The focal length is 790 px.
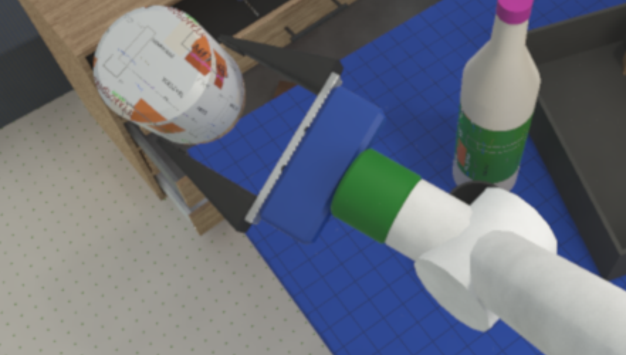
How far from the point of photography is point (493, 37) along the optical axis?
0.70m

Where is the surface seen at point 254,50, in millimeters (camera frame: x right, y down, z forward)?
(-44, -98, 617)

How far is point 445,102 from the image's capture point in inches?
38.40

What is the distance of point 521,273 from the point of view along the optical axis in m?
0.47

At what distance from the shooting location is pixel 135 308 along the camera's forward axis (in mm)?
1703

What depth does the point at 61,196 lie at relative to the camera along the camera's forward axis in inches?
73.04

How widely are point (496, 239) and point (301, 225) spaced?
0.479ft

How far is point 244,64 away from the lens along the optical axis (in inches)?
56.48

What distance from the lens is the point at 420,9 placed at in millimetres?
1744

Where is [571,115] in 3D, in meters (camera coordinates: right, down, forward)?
(0.317, -0.076, 0.944)

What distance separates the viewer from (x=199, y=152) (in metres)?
0.97
